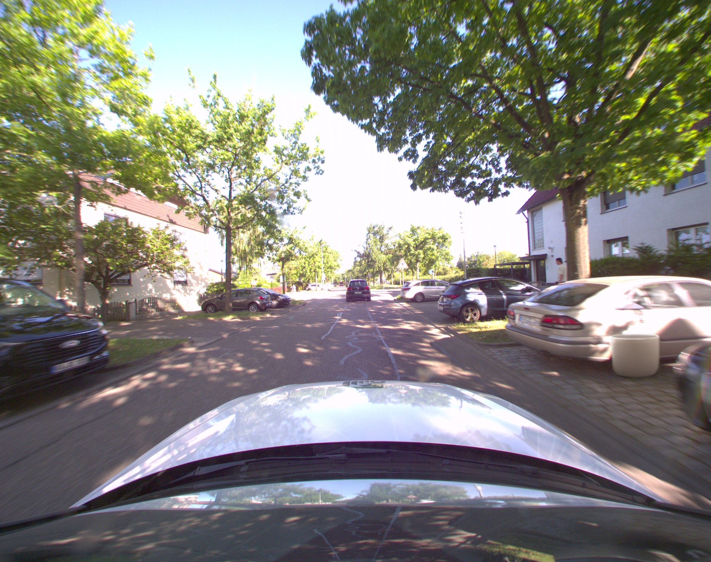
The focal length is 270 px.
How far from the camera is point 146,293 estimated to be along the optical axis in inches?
680

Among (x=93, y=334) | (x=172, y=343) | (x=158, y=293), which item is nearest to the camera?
(x=93, y=334)

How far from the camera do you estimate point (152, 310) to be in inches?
553

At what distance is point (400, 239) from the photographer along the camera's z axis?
21.2m

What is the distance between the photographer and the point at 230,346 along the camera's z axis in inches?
283

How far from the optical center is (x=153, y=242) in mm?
13539

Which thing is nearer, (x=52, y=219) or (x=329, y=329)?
(x=329, y=329)

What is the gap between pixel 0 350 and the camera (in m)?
3.50

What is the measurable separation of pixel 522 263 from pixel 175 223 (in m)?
30.3

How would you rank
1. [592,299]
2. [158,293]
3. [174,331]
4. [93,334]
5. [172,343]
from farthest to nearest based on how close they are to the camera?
1. [158,293]
2. [174,331]
3. [172,343]
4. [93,334]
5. [592,299]

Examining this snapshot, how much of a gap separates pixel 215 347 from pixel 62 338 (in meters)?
3.44

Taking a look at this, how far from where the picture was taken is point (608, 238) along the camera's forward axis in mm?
14876

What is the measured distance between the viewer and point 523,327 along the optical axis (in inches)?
186

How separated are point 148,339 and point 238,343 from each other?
2877 millimetres

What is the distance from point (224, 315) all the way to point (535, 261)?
74.3ft

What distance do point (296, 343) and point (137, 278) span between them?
15767mm

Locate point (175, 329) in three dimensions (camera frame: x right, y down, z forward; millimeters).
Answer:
(-6958, 1869, 10036)

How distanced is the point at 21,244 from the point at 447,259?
4109cm

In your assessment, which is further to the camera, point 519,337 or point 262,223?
point 262,223

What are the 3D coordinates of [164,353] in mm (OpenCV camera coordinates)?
(-4851, 1821, 6602)

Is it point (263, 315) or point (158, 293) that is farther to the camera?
point (158, 293)

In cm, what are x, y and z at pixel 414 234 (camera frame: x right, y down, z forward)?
(453, -376, 2247)

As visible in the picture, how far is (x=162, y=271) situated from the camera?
1549cm
